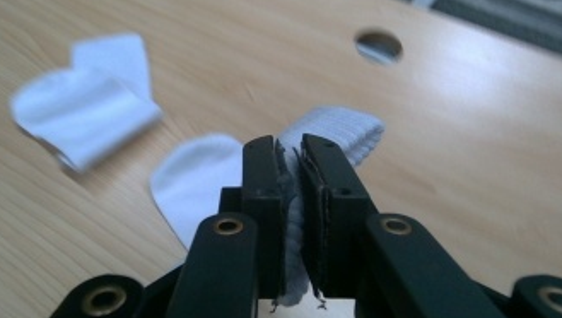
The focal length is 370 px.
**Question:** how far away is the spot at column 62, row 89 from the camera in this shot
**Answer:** 0.316 m.

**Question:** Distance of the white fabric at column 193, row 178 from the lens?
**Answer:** 0.291 m.

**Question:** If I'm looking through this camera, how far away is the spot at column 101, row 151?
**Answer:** 0.288 m.

